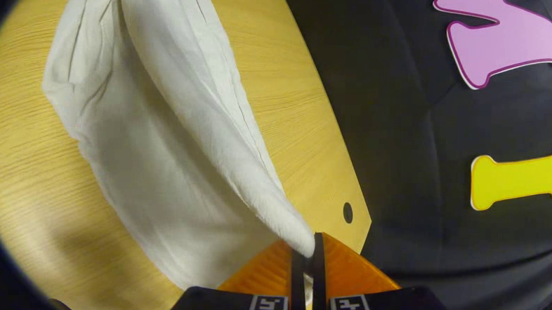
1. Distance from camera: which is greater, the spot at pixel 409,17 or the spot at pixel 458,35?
I'd go with the spot at pixel 409,17.
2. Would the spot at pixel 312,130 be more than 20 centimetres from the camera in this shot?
yes
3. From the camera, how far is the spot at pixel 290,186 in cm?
Approximately 34 centimetres.
